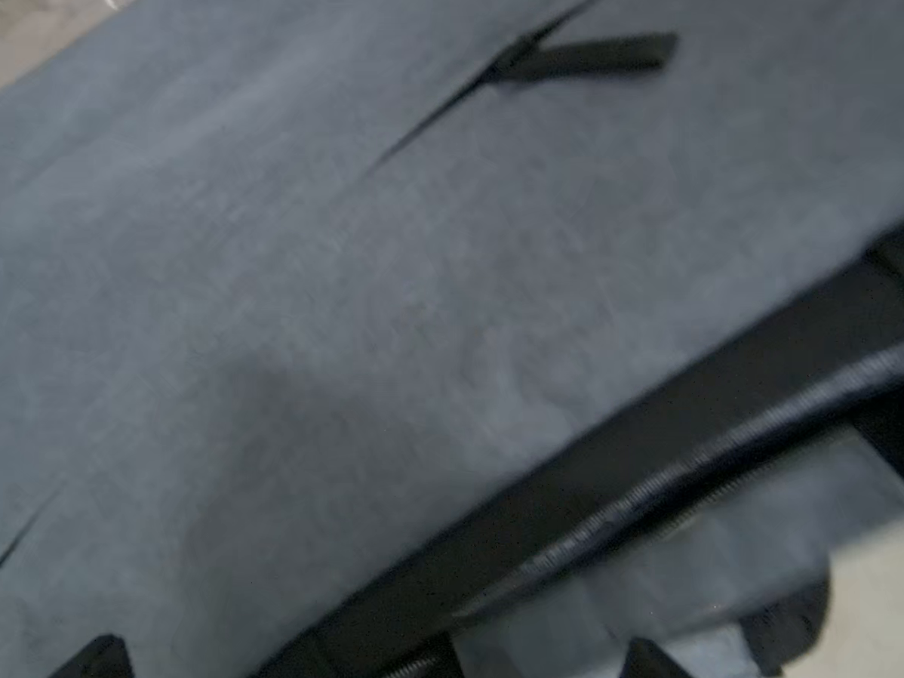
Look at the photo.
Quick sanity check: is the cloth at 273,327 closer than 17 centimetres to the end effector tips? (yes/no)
yes
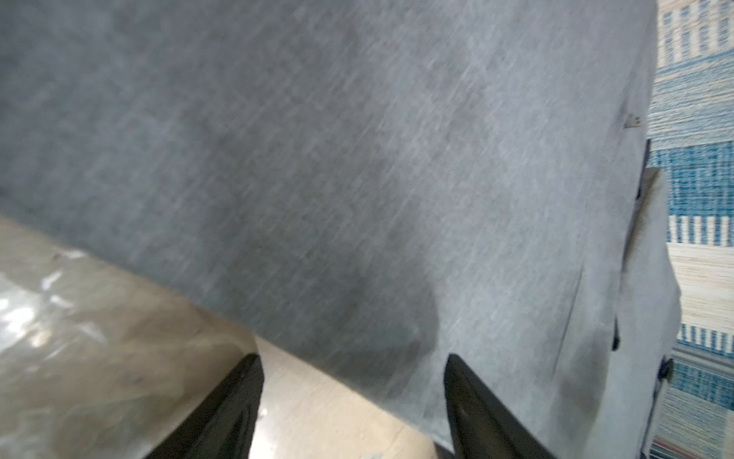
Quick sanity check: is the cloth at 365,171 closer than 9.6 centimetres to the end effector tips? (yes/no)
yes
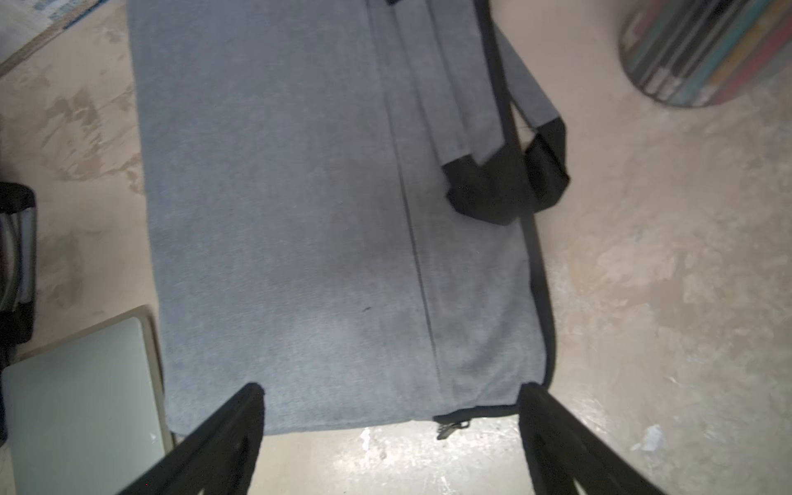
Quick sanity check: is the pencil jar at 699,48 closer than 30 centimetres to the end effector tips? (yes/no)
yes
